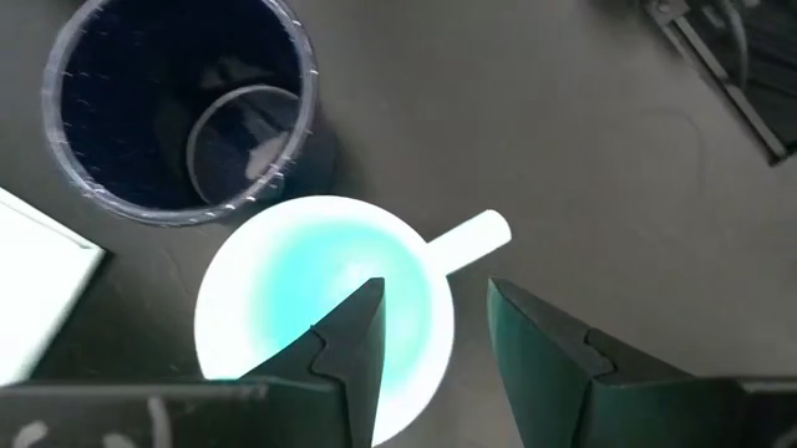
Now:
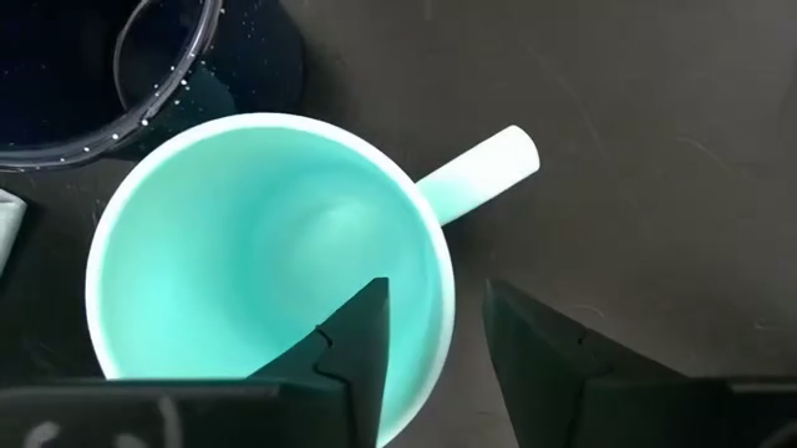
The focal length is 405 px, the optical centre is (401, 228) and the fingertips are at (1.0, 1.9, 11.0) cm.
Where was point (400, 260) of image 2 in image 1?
[405, 305]
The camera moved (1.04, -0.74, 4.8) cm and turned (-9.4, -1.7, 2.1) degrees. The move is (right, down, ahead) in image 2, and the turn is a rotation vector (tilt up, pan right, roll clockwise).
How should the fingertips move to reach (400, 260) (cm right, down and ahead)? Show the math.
In image 1: (405, 305)
Lens distortion: small
Without the rotation = (405, 305) rotated by (9.4, 1.7, -2.1) degrees = (418, 237)
Disparity in y = 237 - 260 = -23 px
Pixels from centre = 237 - 228 = 9 px
Depth = (focal length × move down - pixels from centre × move ahead) / disparity = (405 × (-0.74) - 9 × 4.8) / (-23) = (-299.7 - 43.2) / (-23) = -342.9 / (-23) = 14.9 cm
Right of the camera = (x - centre x) × depth / focal length = (400 - 401) × 14.9 / 405 = 0.0 cm
Down from the camera = (y - centre y) × depth / focal length = (260 - 228) × 14.9 / 405 = 1.2 cm
From the fingertips = (right, down, depth) - fingertips = (0.0, 1.2, 14.9) - (1.0, 1.9, 11.0) = (-1.0, -0.7, 3.9) cm
Between the fingers? no
